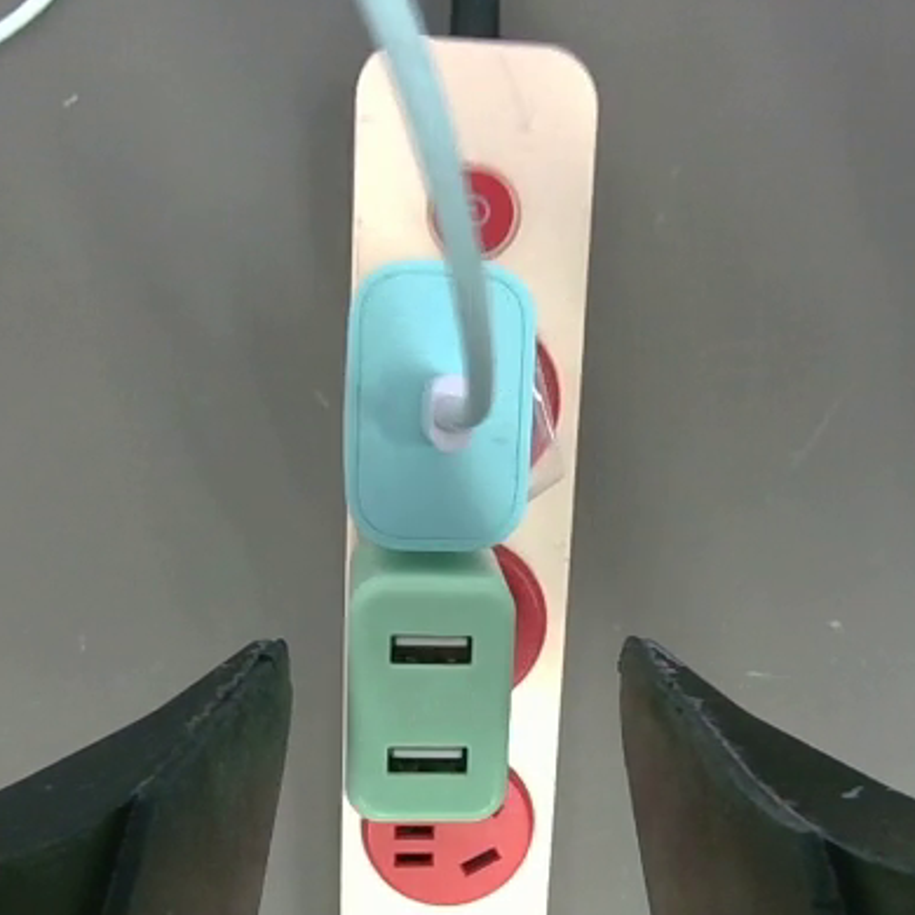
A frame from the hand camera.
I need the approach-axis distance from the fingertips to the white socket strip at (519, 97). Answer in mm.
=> 91
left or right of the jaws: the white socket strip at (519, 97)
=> right
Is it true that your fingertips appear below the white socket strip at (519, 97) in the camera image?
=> yes
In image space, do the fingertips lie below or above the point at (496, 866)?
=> above
